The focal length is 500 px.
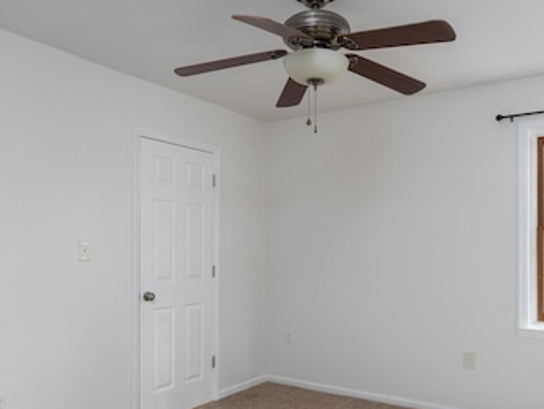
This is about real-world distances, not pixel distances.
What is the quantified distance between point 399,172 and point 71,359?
107 inches

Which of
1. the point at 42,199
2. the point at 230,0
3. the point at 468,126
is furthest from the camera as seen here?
the point at 468,126

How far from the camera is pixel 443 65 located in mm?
3266

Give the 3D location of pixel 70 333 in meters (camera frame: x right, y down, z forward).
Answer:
(-1.25, 0.81, 3.19)

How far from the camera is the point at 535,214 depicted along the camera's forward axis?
11.4 feet

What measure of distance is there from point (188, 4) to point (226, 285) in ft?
8.21

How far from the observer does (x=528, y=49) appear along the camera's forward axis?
2.99 m

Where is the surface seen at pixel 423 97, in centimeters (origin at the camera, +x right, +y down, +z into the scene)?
(120, -83, 392)

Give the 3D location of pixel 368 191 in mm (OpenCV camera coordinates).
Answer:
(822, -104, 4190)

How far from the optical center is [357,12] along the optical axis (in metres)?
2.54

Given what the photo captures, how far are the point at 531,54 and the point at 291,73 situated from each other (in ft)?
5.81

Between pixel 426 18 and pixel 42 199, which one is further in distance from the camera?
pixel 42 199

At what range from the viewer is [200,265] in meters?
4.16

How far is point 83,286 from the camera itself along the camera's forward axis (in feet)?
10.8

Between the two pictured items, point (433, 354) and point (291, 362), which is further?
point (291, 362)

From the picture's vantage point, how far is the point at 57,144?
10.5 ft

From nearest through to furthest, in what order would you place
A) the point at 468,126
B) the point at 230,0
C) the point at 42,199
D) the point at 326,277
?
the point at 230,0 < the point at 42,199 < the point at 468,126 < the point at 326,277

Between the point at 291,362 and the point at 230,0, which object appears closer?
the point at 230,0

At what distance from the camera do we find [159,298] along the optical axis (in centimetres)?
378

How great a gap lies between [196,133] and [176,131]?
0.68 feet

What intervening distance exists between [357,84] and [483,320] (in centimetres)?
196

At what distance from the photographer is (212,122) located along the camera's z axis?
4305 mm

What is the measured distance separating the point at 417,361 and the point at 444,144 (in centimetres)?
170
